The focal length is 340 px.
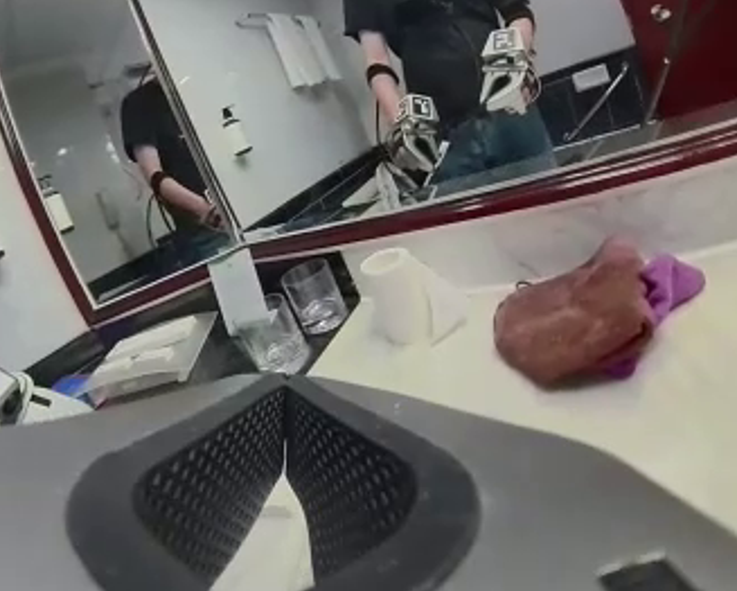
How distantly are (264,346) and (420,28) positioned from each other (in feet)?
3.108

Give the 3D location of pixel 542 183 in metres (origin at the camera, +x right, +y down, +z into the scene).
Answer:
(0.202, -0.116, 0.365)

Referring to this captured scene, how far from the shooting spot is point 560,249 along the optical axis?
39.6cm

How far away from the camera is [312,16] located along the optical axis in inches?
55.53

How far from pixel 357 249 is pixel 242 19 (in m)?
1.220

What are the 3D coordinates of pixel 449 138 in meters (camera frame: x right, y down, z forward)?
(0.264, -0.460, 0.964)

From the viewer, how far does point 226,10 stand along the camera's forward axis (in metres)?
0.923

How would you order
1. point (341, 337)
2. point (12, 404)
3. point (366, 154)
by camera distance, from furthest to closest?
point (366, 154) > point (341, 337) > point (12, 404)

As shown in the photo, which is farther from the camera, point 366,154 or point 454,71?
point 366,154

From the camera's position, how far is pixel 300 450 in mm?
104

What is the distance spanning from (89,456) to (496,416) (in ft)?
1.013

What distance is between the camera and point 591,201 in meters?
0.348

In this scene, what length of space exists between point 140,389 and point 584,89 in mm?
2729

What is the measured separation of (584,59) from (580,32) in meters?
0.170

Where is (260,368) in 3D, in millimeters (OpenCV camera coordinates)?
(-144, 105, 460)

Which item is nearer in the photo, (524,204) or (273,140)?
(524,204)

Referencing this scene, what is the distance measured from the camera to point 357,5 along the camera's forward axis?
815 millimetres

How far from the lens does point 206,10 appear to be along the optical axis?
842mm

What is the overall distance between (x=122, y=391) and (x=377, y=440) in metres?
0.613

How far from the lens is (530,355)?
31.9cm

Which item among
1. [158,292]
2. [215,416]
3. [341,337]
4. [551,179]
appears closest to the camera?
[215,416]

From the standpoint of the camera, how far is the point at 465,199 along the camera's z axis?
0.413 m

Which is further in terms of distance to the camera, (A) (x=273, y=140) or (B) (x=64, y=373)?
(A) (x=273, y=140)
